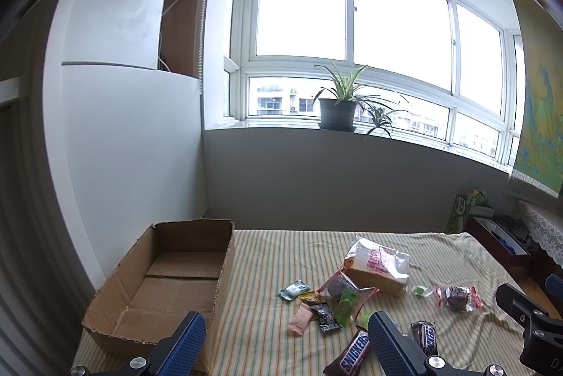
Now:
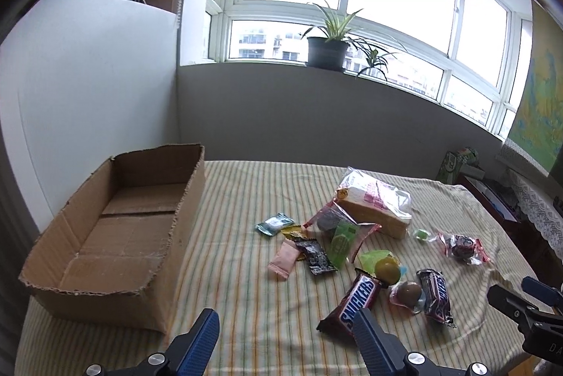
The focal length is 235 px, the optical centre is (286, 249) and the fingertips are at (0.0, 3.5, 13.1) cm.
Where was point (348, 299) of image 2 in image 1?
[348, 350]
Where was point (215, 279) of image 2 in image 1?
[246, 335]
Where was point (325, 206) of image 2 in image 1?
[334, 274]
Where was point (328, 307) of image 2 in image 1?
[333, 356]
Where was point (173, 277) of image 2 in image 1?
[215, 333]
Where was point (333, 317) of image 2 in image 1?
[336, 363]
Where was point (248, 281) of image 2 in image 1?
[271, 337]
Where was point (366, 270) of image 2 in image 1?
[365, 327]
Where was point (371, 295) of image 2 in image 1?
[367, 346]
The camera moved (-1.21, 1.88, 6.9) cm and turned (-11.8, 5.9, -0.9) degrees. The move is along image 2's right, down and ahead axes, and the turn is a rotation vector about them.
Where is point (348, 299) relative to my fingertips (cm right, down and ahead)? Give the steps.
Match in image 1: (348, 350)
Lens distortion: too large to triangulate
Estimated depth ≈ 19.3 cm
Right of the camera ≈ 5.4 cm
Down from the camera ≈ 4.3 cm
From the fingertips = (right, down, depth) − fingertips = (5.4, 4.3, 19.3) − (0.0, 3.5, 13.1) = (5.4, 0.8, 6.2) cm
Between the fingers? no
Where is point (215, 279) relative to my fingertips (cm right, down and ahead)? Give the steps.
Match in image 1: (246, 335)
Lens distortion: small
Corrected for the turn = (246, 335) rotated by (11.8, -5.9, 0.9) degrees = (222, 284)
Disparity in x = 222 − 215 = 7 px, too small to triangulate
Estimated depth ≈ 21.1 cm
Right of the camera ≈ -6.6 cm
Down from the camera ≈ 2.8 cm
From the fingertips = (right, down, depth) − fingertips = (-6.6, 2.8, 21.1) − (0.0, 3.5, 13.1) = (-6.6, -0.7, 8.0) cm
Between the fingers? no
